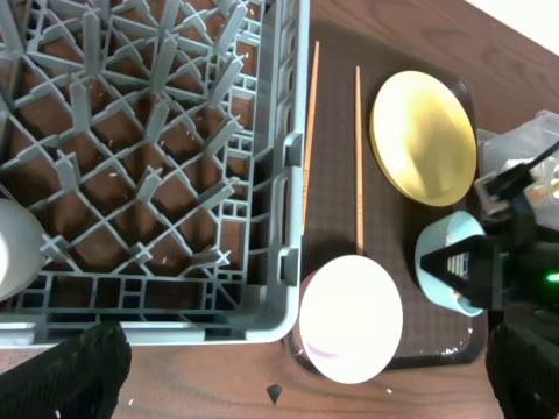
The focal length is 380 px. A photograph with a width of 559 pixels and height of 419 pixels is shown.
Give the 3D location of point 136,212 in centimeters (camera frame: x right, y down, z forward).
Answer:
(-12.2, 0.3, 33.2)

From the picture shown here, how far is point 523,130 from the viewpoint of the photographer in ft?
1.624

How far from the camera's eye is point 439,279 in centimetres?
39.1

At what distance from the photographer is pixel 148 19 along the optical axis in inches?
14.21

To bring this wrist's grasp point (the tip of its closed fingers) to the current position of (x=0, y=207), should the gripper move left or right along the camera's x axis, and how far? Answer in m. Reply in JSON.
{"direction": "left", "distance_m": 0.180}

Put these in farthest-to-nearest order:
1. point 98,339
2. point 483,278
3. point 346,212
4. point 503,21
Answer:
point 503,21 > point 346,212 > point 483,278 > point 98,339

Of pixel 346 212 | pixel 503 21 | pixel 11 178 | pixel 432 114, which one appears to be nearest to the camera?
pixel 11 178

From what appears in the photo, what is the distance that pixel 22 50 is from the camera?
0.310m

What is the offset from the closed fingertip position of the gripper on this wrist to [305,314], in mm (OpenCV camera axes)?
(22, 73, 289)

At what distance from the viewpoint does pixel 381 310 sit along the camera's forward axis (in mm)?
390

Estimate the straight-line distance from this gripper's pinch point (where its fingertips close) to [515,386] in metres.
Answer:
0.050

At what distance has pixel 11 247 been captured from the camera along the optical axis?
0.715 ft

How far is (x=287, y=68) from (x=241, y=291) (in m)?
0.208

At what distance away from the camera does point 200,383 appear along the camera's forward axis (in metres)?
0.341

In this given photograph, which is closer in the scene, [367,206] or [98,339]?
[98,339]

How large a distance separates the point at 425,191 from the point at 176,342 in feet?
1.212

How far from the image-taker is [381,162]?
457 mm

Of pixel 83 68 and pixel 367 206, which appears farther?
pixel 367 206

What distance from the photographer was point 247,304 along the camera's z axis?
1.118ft

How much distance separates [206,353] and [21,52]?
0.293m

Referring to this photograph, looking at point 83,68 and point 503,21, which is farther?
point 503,21

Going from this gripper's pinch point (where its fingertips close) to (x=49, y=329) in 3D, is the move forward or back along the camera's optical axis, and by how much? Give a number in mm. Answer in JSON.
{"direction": "forward", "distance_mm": 138}

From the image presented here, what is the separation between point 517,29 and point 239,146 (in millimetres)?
612

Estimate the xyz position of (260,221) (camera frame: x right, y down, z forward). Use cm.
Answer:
(-1.7, 1.1, 35.7)

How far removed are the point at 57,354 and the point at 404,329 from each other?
42.5 cm

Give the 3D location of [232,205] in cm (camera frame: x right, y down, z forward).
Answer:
(-4.4, -0.4, 36.5)

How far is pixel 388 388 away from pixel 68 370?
1.371ft
